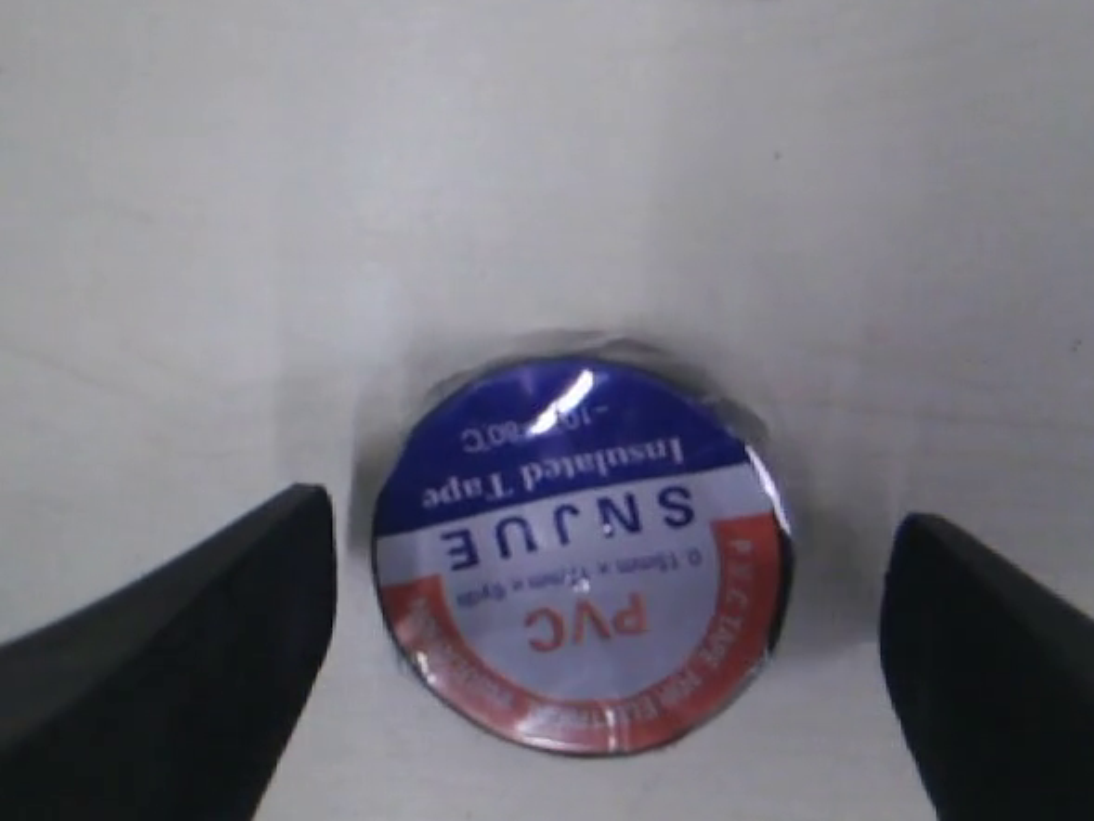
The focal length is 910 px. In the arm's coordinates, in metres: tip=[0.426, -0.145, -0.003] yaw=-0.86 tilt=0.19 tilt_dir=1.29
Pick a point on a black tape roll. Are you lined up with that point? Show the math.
Black tape roll: pixel (580, 563)
Going straight down, the gripper lands at: (604, 595)
Gap right in the picture ≈ -0.003 m
Gap up in the picture ≈ 0.008 m
Picture right, in the arm's axes = (cos(yaw), sin(yaw)) = (cos(-0.86), sin(-0.86)) = (0.652, -0.758)
Picture up, in the arm's axes = (-sin(yaw), cos(yaw)) = (0.758, 0.652)
Move = gap right × picture right + gap up × picture up = -0.003 × (0.652, -0.758) + 0.008 × (0.758, 0.652) = (0.004, 0.007) m
New position = tip + move = (0.426, -0.145) + (0.004, 0.007) = (0.430, -0.138) m
Length of the move = √(0.004² + 0.007²) = 0.008 m
Lined up (within 0.02 m)? 0.008 < 0.02, so yes
